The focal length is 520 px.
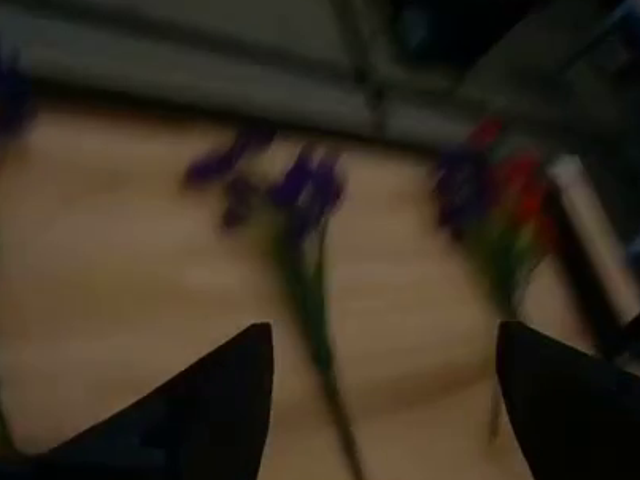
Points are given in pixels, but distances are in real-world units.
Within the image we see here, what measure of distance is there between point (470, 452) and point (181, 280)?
0.299 m

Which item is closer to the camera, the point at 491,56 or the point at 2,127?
the point at 2,127

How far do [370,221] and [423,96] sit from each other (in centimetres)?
212.1

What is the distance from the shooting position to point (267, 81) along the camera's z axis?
6.325 ft

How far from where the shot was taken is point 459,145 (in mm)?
628

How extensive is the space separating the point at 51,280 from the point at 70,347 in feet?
0.150

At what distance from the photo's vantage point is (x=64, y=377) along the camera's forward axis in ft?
1.030

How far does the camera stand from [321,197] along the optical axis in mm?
440

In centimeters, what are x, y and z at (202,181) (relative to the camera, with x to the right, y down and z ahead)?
(-9.7, -4.8, 43.2)

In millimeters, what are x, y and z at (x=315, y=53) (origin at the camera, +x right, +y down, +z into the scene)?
(-18, -776, 2162)

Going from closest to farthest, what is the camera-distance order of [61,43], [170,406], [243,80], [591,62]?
[170,406], [61,43], [243,80], [591,62]

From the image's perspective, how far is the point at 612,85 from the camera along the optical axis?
12.981 ft

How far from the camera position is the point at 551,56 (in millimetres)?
3564

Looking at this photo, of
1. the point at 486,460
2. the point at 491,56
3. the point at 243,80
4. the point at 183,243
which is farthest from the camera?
the point at 491,56

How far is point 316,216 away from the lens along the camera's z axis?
0.442m

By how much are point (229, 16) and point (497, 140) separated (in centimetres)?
162.2

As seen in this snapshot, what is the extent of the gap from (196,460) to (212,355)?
24 mm

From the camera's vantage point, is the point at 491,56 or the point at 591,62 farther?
the point at 591,62

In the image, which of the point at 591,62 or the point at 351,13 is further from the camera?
the point at 591,62

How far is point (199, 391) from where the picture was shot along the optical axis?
71 mm

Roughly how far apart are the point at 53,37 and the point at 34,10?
0.090m

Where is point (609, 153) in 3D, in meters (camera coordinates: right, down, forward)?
(1.922, -0.575, 3.339)

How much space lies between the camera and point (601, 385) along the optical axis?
0.071 metres
